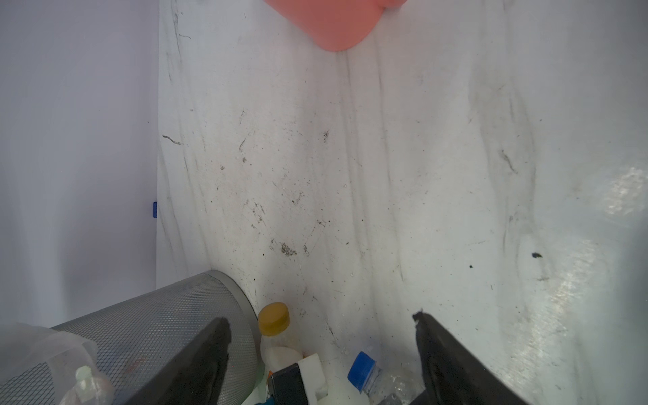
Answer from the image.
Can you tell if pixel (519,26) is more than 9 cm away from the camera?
Yes
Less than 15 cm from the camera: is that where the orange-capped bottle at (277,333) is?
No
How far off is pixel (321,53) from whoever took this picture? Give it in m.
0.253 m
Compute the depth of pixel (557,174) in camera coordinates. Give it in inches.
6.4 in
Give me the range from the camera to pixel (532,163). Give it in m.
0.170 m
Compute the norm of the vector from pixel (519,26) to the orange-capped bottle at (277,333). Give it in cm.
36.4 cm
